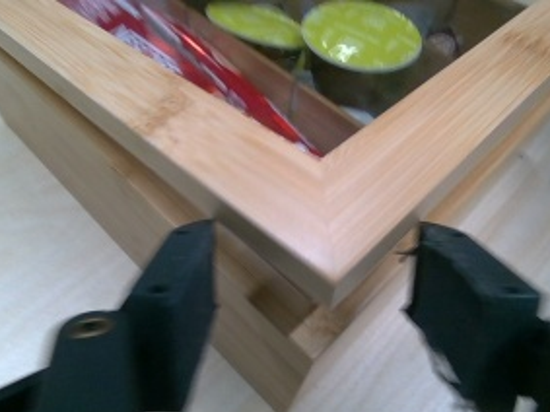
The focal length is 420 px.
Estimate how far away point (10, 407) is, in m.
0.06
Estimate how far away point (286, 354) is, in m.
0.12
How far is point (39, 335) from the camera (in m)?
0.18
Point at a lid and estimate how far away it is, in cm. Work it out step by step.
Pixel: (360, 34)
Endpoints: (304, 35), (420, 35)
Size in pixels = 420 - 304 = 116 px
Real size ≈ 5.3 cm
Distance = focal length · real size / size in pixels = 420 · 5.3 / 116 = 19.2 cm
